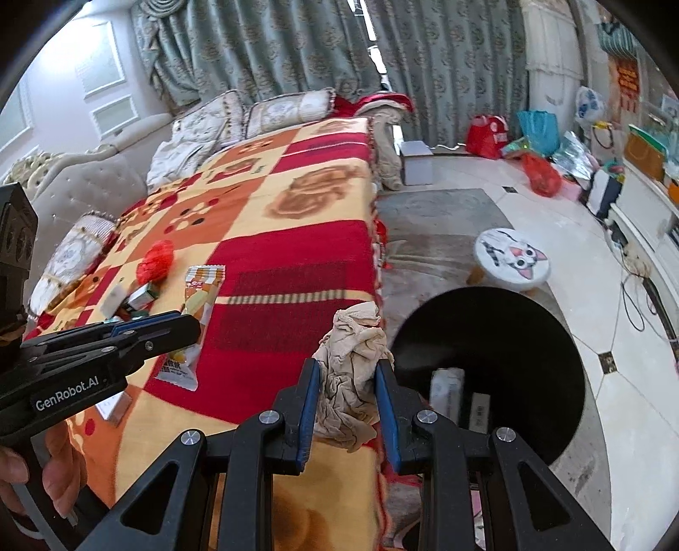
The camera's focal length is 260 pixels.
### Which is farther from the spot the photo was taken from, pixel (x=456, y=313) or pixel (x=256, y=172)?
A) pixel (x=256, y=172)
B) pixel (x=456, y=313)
A

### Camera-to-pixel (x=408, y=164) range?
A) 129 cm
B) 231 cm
A

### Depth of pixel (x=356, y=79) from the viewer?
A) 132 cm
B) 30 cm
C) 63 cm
A

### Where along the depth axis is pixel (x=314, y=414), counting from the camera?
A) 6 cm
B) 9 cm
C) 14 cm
B

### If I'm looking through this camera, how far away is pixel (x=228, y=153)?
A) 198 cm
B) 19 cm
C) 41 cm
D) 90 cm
D

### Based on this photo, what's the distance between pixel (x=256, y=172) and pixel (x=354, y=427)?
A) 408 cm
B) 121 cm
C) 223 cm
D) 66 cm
D

